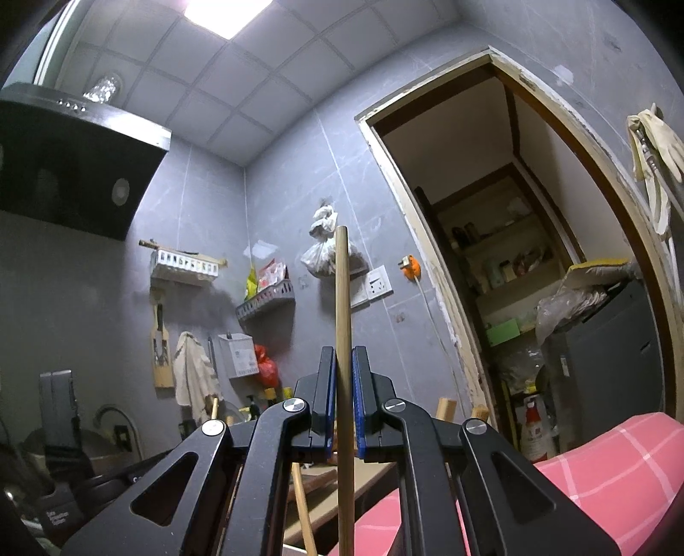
Of the two, the darker wooden chopstick seen at (343, 300) and the surface at (245, 134), which one is farther back?
Answer:
the surface at (245, 134)
Tell me the distance from the camera to the surface at (428, 340). Roughly is fine. Write numbers in words.
Answer:
seventy centimetres
The surface at (214, 461) and the surface at (423, 341): how much farther off is the second one? Roughly is fine. Write numbers in words.
Answer:
sixty-six centimetres
Which has more distance from the camera: the surface at (261, 127) or the surface at (180, 315)?
Answer:
the surface at (261, 127)
Depth reading at the surface at (377, 222)? Roughly is fine. Write numbers in words.
Answer:
eighty-six centimetres
